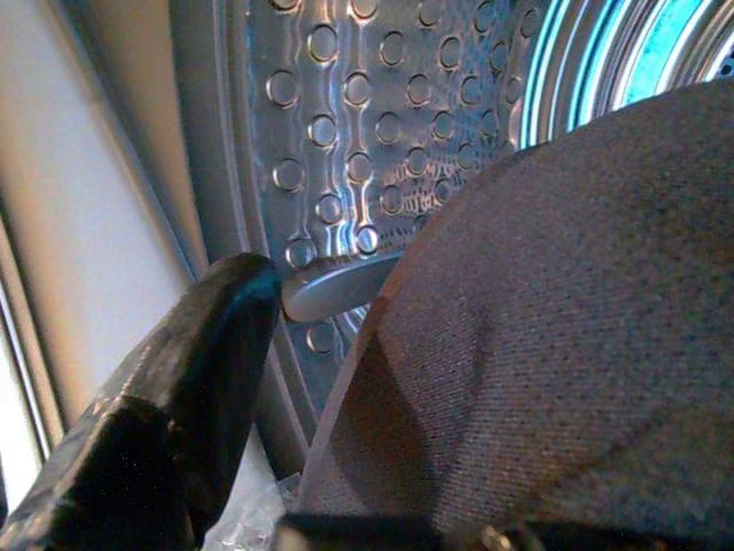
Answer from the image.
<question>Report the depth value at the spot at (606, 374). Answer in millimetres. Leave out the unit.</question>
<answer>62</answer>
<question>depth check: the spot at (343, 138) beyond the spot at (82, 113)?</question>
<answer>yes</answer>
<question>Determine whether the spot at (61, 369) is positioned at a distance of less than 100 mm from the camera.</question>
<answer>no</answer>
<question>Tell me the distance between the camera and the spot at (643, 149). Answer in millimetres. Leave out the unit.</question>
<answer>75</answer>
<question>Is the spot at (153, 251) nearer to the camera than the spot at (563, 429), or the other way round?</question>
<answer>spot at (563, 429)</answer>
